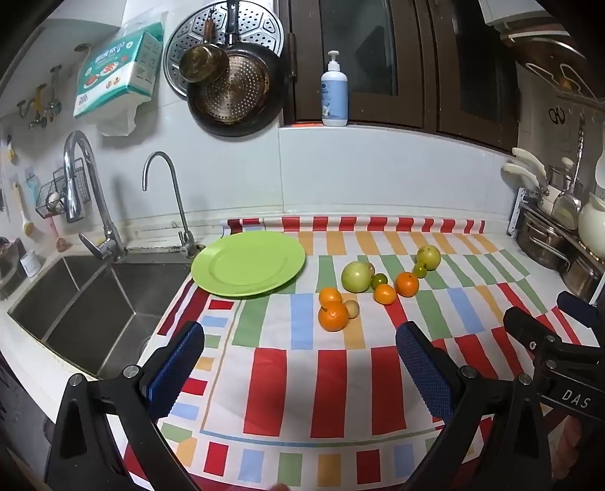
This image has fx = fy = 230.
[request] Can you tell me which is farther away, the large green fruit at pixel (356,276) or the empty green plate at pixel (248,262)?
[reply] empty green plate
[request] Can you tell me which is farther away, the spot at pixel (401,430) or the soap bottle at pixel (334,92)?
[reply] soap bottle at pixel (334,92)
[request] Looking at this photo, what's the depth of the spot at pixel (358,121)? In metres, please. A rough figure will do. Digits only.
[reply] 0.49
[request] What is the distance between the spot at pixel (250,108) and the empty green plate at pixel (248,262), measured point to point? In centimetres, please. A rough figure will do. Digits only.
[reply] 32
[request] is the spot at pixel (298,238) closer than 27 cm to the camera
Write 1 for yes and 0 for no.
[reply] 0
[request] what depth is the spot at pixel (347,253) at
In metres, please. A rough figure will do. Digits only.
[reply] 0.47
